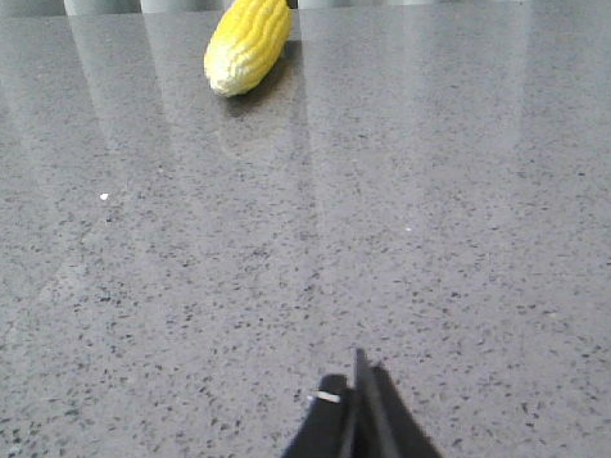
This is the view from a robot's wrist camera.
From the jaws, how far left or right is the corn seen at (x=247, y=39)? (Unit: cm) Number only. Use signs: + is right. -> -7.4
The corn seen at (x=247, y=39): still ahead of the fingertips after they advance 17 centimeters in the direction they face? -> Yes
